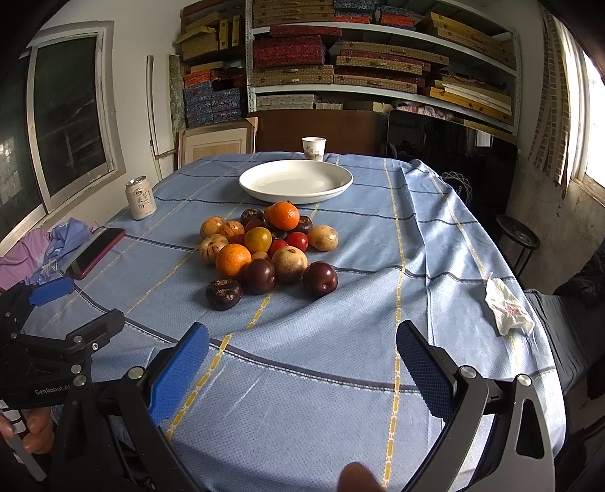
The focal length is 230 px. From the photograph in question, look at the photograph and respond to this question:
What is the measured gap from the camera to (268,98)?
1322 mm

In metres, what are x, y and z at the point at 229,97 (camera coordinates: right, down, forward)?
(-0.554, -1.196, 1.366)

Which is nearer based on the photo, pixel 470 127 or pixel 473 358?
pixel 473 358

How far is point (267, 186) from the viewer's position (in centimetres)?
52.8

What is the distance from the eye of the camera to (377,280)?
0.908ft

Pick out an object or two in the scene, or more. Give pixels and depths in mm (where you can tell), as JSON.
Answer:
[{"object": "wrinkled cloth", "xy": [427, 265], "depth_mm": 307}, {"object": "small red tomatoes", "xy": [297, 240], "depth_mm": 325}, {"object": "wrinkled dark fruit", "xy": [224, 293], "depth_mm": 237}, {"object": "dark plum", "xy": [320, 279], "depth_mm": 254}, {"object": "empty white plate", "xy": [340, 186]}, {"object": "desk", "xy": [435, 212], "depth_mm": 434}]

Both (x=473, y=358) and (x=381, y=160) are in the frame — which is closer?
(x=473, y=358)

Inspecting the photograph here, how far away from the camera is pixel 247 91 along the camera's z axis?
1.271 meters

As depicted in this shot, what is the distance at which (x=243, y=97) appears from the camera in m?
1.361

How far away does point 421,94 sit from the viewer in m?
1.092

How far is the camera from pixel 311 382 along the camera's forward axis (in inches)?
7.00

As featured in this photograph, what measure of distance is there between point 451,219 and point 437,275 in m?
0.200

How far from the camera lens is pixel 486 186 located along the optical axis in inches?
45.78

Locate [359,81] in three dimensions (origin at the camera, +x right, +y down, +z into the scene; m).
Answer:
(0.345, -1.106, 1.120)

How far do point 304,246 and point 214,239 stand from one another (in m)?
0.129

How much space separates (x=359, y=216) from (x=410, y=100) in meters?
1.315

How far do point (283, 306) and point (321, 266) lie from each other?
0.203ft

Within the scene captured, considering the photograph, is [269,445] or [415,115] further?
[415,115]
